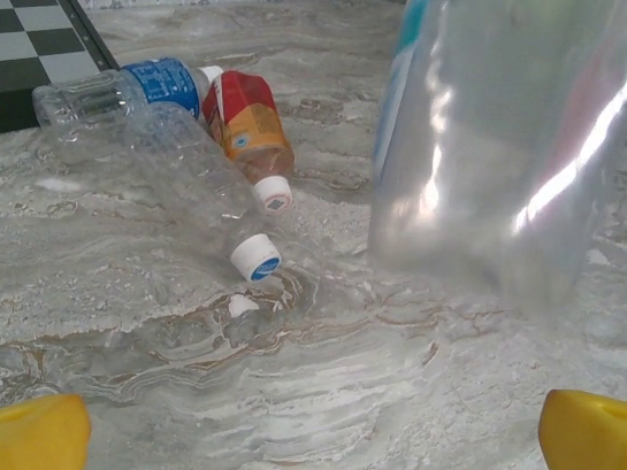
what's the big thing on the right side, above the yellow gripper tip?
It's a blurry, shiny, translucent plastic item, possibly a bag or container.
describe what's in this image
Several plastic bottles with white caps lie on a grey marbled surface next to a large blurry clear plastic item, with a black and white checkered pattern in one corner and yellow gripper tips at the bottom edge.
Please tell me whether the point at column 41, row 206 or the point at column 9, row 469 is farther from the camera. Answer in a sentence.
It would be the point at column 41, row 206.
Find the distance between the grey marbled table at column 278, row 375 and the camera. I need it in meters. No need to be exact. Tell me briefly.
Depth: 0.30 m.
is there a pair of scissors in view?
No, there are no scissors in view.
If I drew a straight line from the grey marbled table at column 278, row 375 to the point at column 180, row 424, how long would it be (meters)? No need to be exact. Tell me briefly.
About 0.07 m apart.
